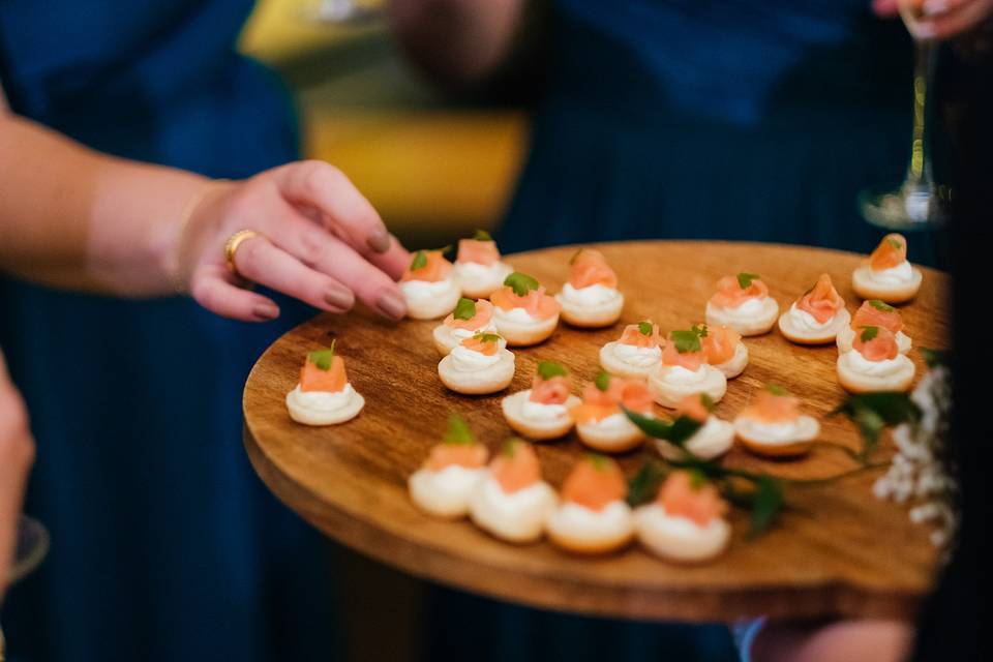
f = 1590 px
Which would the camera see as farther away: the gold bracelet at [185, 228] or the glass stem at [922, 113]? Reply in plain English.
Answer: Between the gold bracelet at [185, 228] and the glass stem at [922, 113], the more distant from the lens is the glass stem.
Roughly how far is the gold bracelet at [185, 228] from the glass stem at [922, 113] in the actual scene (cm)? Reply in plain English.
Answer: The vector from the gold bracelet at [185, 228] to the glass stem at [922, 113] has a length of 48.8 centimetres.
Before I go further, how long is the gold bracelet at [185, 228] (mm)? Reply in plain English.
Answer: Measured along its longest side, the gold bracelet at [185, 228] is about 64 millimetres.
